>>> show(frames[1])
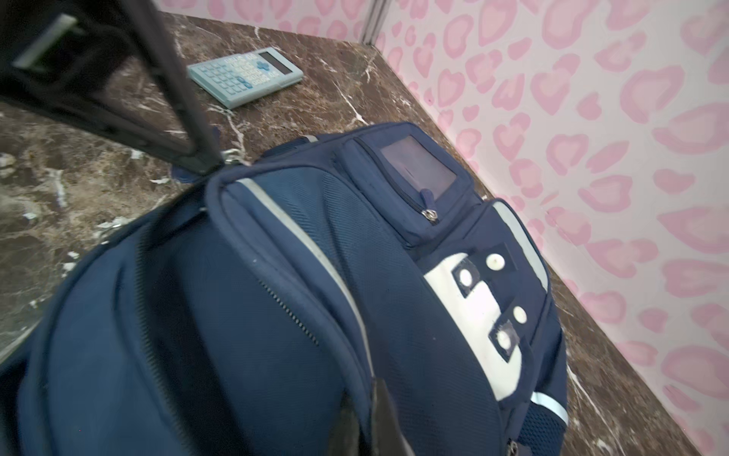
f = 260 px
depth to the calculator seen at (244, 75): 15.3 inches
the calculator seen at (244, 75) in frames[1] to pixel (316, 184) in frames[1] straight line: 12.3 inches
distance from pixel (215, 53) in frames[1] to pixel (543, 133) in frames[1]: 22.8 inches
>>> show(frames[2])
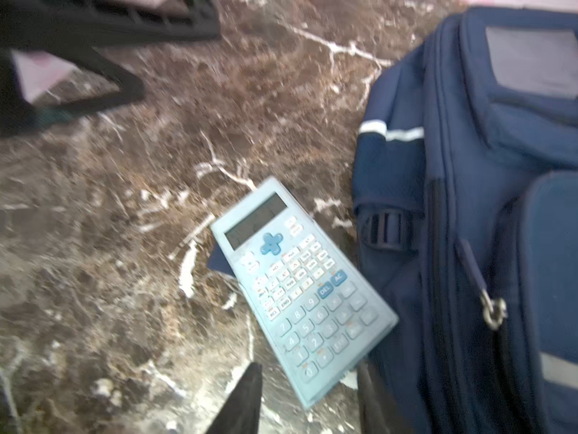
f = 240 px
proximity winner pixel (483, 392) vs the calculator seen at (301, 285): pixel (483, 392)
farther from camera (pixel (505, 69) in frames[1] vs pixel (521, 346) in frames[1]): pixel (505, 69) in frames[1]
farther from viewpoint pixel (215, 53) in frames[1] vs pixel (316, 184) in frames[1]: pixel (215, 53) in frames[1]
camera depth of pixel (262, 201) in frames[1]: 4.6 inches
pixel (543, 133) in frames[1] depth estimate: 18.2 inches
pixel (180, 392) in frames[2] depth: 8.1 inches
